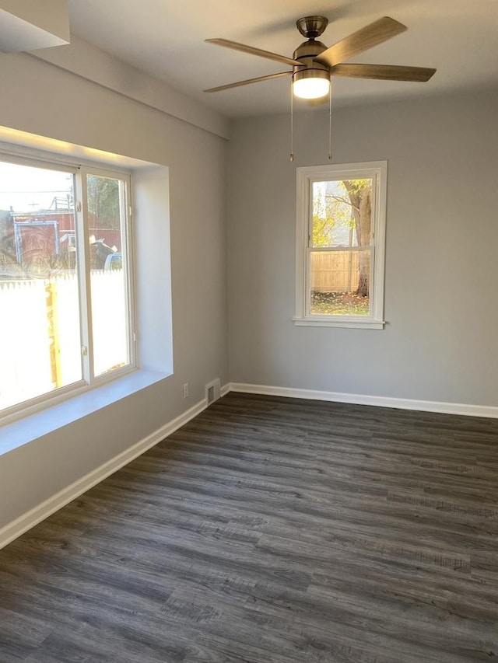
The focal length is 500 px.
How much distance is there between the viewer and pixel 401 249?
452cm

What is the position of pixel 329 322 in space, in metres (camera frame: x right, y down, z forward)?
(0.78, -0.09, 4.86)

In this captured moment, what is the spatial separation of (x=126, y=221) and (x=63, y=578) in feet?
8.60

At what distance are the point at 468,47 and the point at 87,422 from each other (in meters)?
3.36

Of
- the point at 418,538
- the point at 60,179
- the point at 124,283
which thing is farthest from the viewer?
the point at 124,283

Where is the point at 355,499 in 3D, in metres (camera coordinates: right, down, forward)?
(0.65, 1.02, 3.07)

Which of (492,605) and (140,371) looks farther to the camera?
(140,371)

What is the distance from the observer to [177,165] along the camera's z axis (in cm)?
409

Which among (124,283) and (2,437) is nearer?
(2,437)

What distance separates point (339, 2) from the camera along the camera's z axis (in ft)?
8.34

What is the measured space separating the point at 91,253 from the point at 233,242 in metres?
1.80

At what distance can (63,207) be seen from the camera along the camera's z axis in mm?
3332

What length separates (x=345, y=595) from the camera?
2.23 meters

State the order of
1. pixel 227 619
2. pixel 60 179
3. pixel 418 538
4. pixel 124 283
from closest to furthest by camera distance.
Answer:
pixel 227 619
pixel 418 538
pixel 60 179
pixel 124 283

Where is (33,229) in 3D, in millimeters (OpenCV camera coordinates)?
(-1320, -623, 3084)

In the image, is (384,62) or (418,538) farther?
(384,62)

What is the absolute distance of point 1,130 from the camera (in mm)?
2598

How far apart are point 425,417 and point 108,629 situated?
3240 millimetres

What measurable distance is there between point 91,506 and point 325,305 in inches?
112

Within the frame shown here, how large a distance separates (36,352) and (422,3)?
293 centimetres

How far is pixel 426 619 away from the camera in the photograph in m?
2.09

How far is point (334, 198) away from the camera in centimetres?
473

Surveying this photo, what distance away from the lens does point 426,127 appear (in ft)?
14.1
